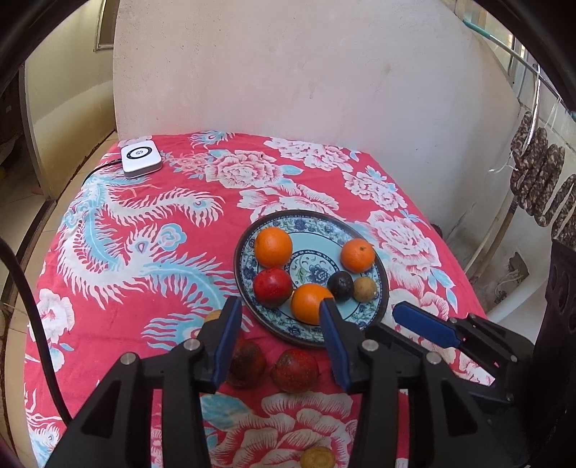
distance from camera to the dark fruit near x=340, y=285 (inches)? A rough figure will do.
7 in.
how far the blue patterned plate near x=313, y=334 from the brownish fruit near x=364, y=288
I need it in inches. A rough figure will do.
2 in.
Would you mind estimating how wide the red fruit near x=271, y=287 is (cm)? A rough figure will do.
3 cm.
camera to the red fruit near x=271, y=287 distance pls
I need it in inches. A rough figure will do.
6 in.
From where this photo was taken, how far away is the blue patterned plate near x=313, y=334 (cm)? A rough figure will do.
16 cm.
